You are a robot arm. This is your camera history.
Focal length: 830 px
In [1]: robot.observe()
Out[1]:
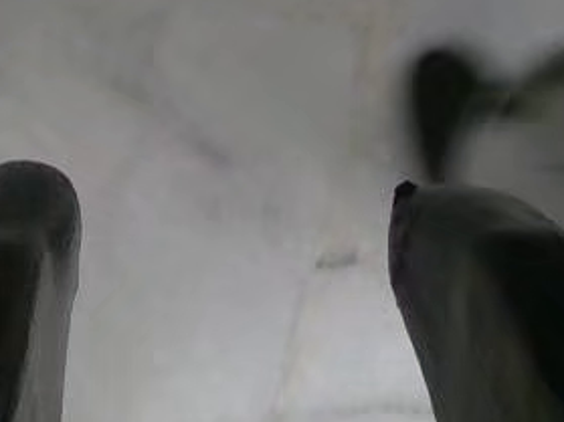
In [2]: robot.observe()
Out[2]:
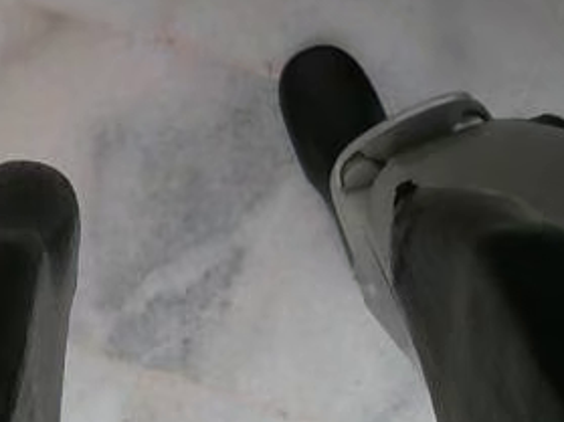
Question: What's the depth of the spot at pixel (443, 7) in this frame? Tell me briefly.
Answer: 63.7cm.

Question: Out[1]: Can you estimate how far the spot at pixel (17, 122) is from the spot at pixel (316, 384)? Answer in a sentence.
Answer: I get 32.0cm.

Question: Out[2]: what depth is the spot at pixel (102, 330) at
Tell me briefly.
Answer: Maybe 67.3cm.

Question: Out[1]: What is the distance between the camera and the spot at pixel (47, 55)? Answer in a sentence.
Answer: The camera is 63.1cm from the spot at pixel (47, 55).

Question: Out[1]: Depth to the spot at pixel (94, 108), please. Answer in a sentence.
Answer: The depth is 64.1cm.

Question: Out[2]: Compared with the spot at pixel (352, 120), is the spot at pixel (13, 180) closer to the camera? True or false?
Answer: True.

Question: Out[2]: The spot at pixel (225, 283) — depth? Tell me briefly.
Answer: Maybe 66.9cm.

